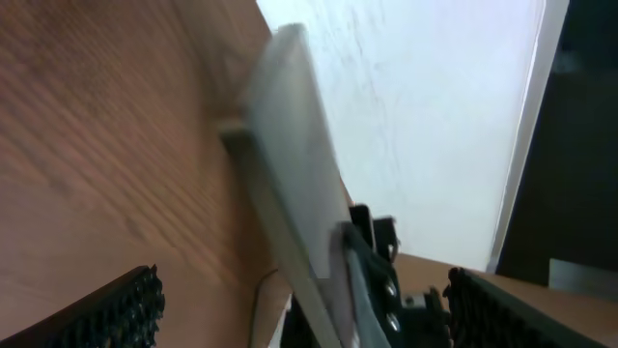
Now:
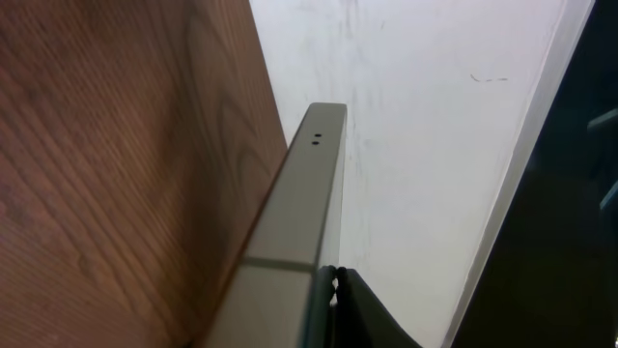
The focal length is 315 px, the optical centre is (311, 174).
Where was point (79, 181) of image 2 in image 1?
[105, 149]
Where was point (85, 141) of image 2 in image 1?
[99, 110]
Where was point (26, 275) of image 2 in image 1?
[84, 238]
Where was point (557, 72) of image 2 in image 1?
out of view
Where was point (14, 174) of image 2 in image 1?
[45, 149]
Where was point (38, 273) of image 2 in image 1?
[93, 236]
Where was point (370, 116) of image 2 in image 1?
[375, 36]
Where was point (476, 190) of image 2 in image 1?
[502, 94]
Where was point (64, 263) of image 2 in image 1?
[112, 225]
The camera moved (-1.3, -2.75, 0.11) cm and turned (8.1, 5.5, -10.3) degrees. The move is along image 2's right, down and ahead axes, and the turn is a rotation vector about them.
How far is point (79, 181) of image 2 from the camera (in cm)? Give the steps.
Match in image 1: (105, 149)
Lens distortion: small
With the camera's turn undone = (105, 149) rotated by (-8.1, -5.5, 10.3) degrees = (66, 152)
Disparity in y = 152 - 181 = -29 px
Pixels from centre = 152 - 174 = -22 px
Depth = (focal length * move down - pixels from centre * move ahead) / disparity = (315 * (-2.75) - (-22) * 0.11) / (-29) = (-866.25 - (-2.42)) / (-29) = -863.83 / (-29) = 29.8 cm
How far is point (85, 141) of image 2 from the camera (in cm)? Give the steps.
Match in image 1: (99, 110)
Lens distortion: small
With the camera's turn undone = (99, 110) rotated by (-8.1, -5.5, 10.3) degrees = (71, 111)
Disparity in y = 111 - 141 = -30 px
Pixels from centre = 111 - 174 = -63 px
Depth = (focal length * move down - pixels from centre * move ahead) / disparity = (315 * (-2.75) - (-63) * 0.11) / (-30) = (-866.25 - (-6.93)) / (-30) = -859.32 / (-30) = 28.6 cm
